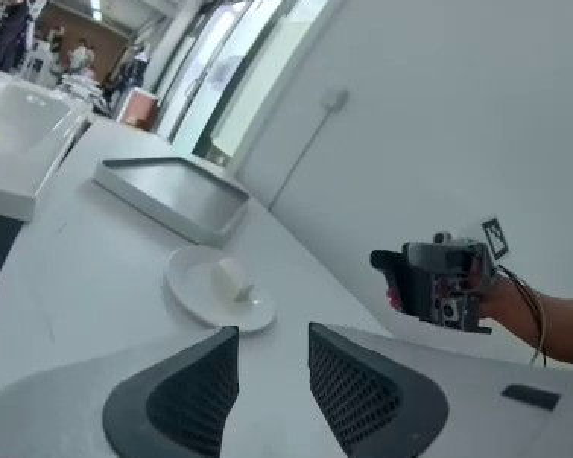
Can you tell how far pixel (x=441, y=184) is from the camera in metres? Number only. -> 0.60
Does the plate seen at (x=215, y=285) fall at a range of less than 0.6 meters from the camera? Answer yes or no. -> Yes
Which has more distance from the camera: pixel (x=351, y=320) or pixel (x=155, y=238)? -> pixel (x=351, y=320)
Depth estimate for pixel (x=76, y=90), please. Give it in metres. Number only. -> 2.12
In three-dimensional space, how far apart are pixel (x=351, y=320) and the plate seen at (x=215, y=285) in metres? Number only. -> 0.29
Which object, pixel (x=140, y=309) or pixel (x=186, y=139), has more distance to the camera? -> pixel (x=186, y=139)
